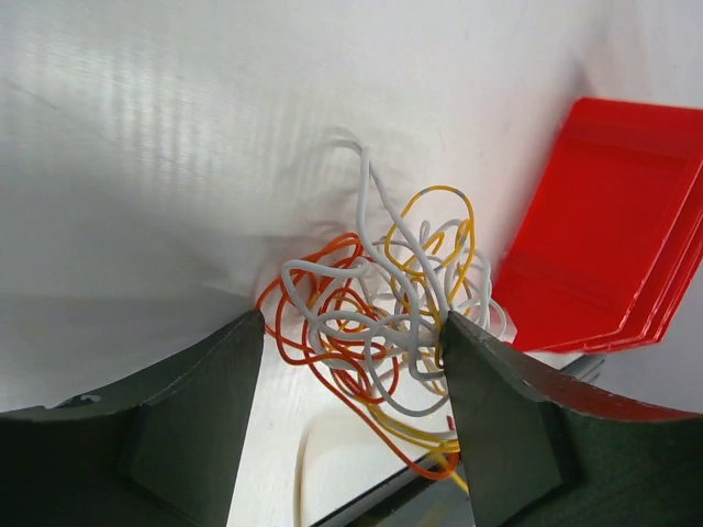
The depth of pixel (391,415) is 25 centimeters.
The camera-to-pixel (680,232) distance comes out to 35 centimeters.
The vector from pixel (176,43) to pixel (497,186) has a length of 19 centimeters.
